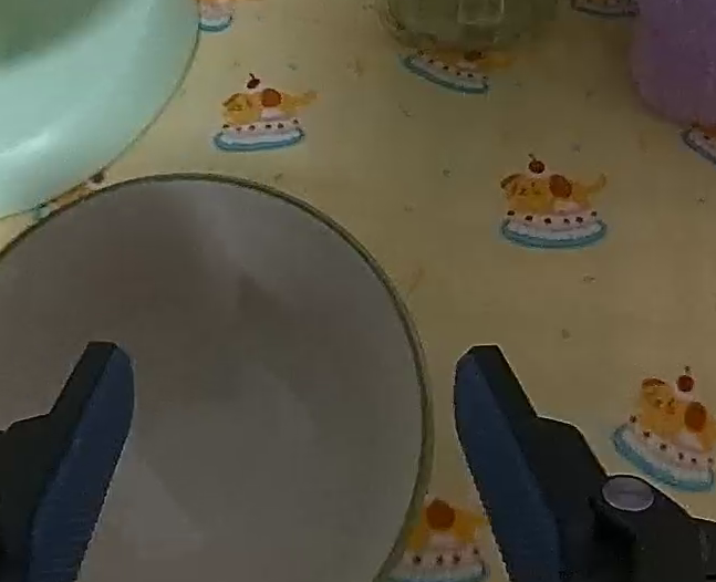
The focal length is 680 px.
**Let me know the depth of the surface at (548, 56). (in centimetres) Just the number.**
25.6

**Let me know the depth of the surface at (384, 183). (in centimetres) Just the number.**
24.0

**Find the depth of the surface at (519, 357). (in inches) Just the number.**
8.3

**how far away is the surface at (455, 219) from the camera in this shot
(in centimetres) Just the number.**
23.2

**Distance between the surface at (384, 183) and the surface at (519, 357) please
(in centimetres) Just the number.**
7.9

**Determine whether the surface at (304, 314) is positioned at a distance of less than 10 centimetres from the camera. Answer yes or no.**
No.

